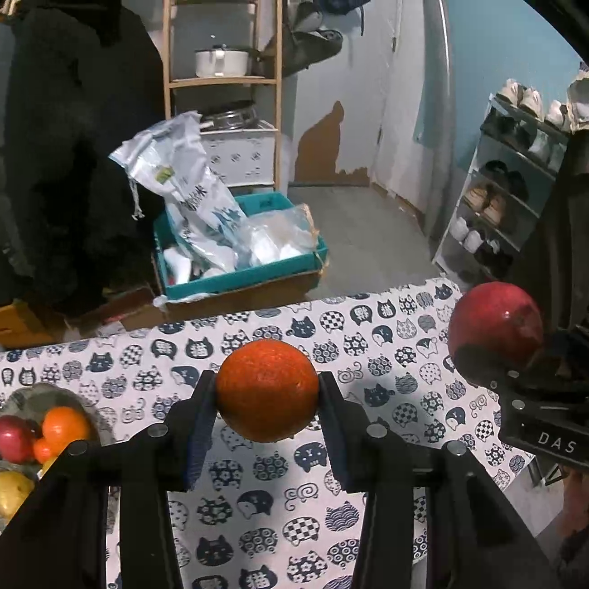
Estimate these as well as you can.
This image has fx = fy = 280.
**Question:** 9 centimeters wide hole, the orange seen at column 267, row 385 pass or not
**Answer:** yep

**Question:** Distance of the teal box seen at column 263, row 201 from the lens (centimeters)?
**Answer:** 72.3 centimeters

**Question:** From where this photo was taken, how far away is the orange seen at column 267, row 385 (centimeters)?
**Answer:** 9.9 centimeters

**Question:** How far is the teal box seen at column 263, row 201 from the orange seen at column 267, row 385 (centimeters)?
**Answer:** 69.8 centimeters

